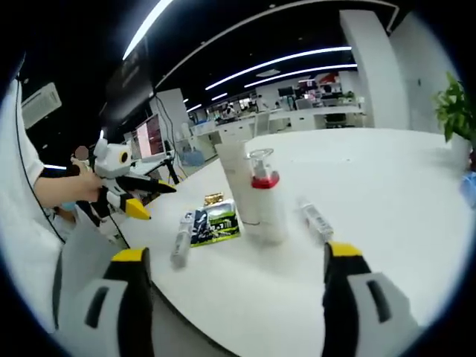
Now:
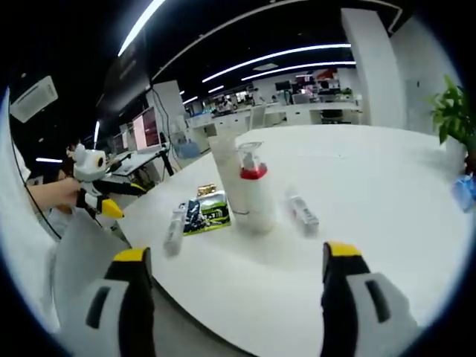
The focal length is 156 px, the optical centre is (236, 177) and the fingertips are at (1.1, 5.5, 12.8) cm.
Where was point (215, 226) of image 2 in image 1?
[223, 237]
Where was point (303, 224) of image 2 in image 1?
[318, 234]
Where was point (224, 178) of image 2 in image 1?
[235, 188]
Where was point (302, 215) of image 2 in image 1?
[316, 224]
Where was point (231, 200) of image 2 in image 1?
[241, 210]
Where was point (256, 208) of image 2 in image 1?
[268, 218]
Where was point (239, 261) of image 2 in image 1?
[250, 274]
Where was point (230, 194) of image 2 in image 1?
[241, 204]
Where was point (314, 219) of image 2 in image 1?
[328, 228]
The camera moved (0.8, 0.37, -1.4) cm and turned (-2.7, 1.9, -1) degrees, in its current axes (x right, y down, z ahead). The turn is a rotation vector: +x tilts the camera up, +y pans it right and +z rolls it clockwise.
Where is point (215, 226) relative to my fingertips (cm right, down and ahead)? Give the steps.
Match in image 1: (223, 237)
Lens distortion: small
Corrected for the turn = (223, 237) rotated by (2.7, -1.9, 1) degrees = (217, 229)
Parallax in y = 229 - 226 = 3 px, too small to triangulate
Depth ≈ 33.2 cm
Right of the camera ≈ -4.7 cm
Down from the camera ≈ 10.8 cm
From the fingertips = (right, down, depth) - fingertips = (-4.7, 10.8, 33.2) - (1.1, 5.5, 12.8) = (-5.8, 5.3, 20.4) cm
Between the fingers? no
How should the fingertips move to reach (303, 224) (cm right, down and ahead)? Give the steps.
Match in image 1: (318, 234)
Lens distortion: too large to triangulate
Depth ≈ 25.4 cm
Right of the camera ≈ 12.1 cm
Down from the camera ≈ 8.6 cm
From the fingertips = (right, down, depth) - fingertips = (12.1, 8.6, 25.4) - (1.1, 5.5, 12.8) = (11.0, 3.1, 12.6) cm
Between the fingers? no
